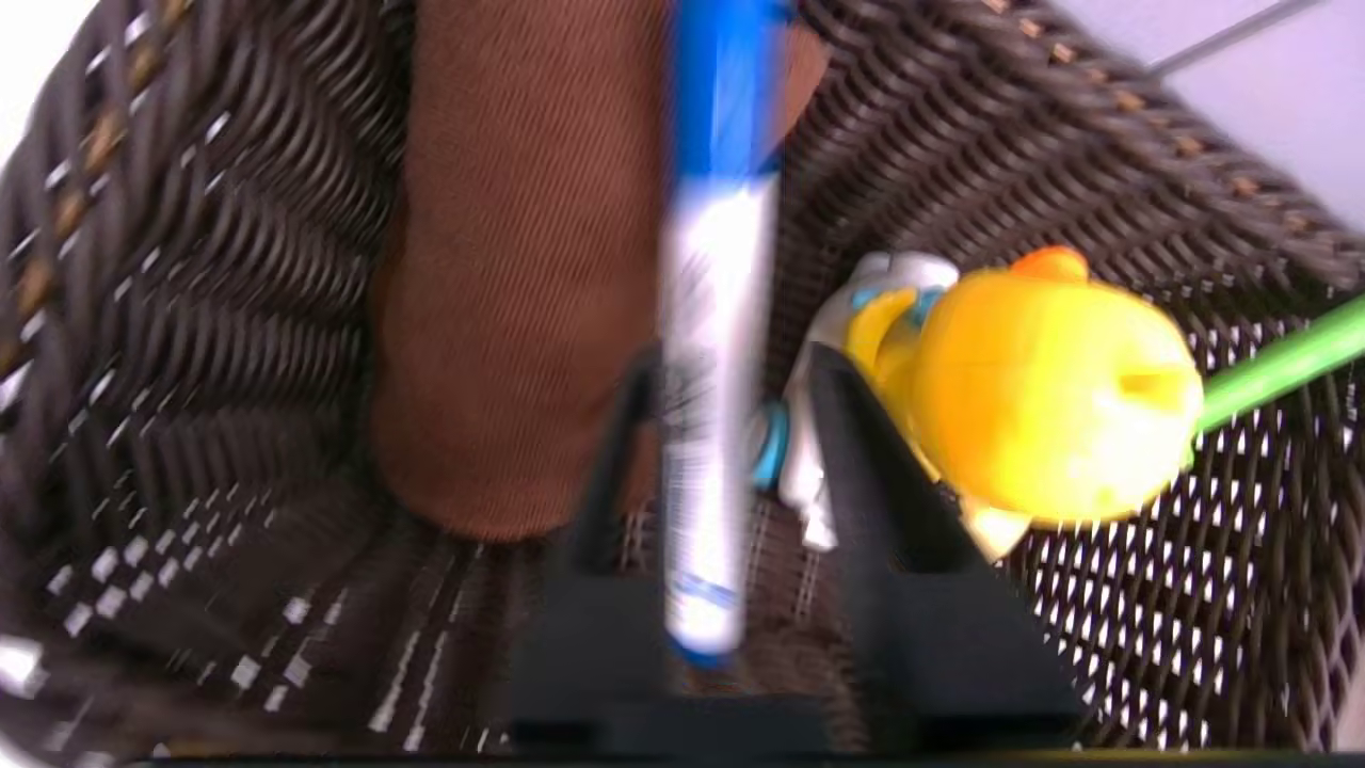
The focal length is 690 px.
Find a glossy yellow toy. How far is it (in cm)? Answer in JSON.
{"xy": [1040, 387], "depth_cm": 12.6}
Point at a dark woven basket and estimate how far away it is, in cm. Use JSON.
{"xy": [258, 617], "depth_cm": 12.7}
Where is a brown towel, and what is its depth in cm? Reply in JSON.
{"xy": [514, 294], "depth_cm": 13.4}
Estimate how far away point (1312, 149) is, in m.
0.166
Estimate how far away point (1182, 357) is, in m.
0.126
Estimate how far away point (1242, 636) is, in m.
0.192
